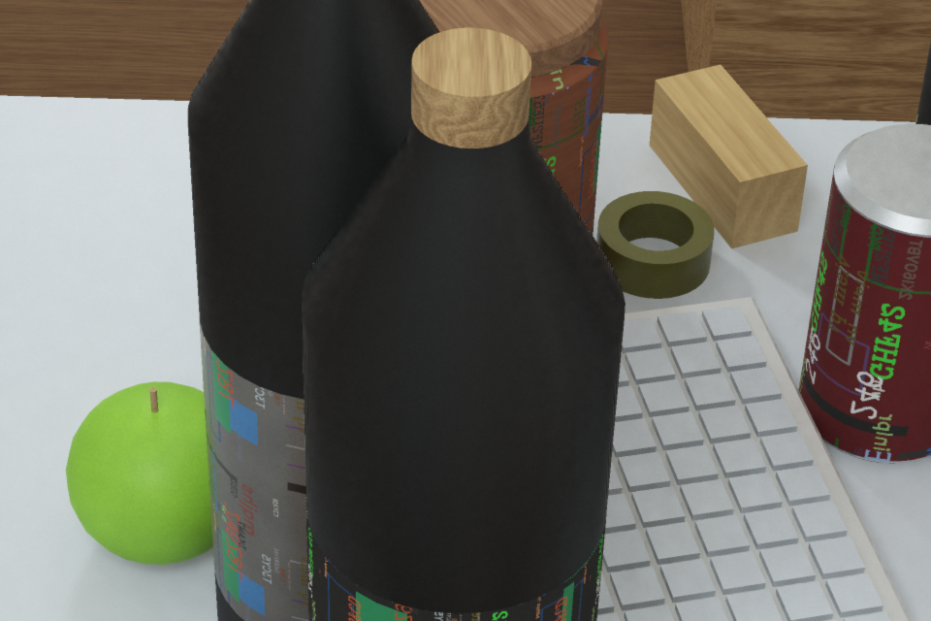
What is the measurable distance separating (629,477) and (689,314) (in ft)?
0.325

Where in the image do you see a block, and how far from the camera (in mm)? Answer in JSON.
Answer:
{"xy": [727, 155], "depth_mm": 1032}

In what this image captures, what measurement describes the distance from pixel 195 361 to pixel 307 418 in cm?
31.8

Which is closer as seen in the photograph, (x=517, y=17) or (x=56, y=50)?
(x=517, y=17)

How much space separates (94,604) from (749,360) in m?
0.277

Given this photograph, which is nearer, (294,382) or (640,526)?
(294,382)

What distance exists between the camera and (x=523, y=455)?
63.6 cm

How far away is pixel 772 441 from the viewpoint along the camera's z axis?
0.927 meters

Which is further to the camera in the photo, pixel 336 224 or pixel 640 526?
pixel 640 526

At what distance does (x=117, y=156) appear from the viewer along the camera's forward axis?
1080mm

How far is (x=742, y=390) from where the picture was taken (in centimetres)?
94.8

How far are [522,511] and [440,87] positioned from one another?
12.5cm

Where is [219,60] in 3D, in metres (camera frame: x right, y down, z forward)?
(-0.072, -0.073, 0.703)

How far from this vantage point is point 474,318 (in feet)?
2.020

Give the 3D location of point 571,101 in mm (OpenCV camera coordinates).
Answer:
(41, -80, 921)

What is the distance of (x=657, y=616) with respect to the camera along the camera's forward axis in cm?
85.7

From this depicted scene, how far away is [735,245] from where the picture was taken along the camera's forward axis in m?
1.042

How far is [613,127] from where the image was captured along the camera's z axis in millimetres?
1106
